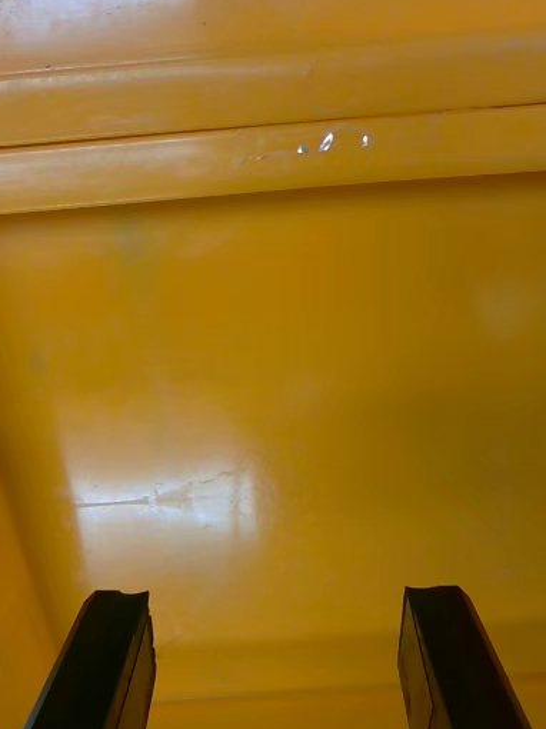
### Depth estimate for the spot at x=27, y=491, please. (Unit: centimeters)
25.3cm.

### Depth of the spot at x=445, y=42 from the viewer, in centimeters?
12.1cm.

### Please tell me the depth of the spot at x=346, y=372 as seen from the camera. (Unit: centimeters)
22.6cm.

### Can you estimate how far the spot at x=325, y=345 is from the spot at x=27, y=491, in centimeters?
14.8cm.

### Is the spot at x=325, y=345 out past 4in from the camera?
Yes.

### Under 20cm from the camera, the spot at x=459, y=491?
No.

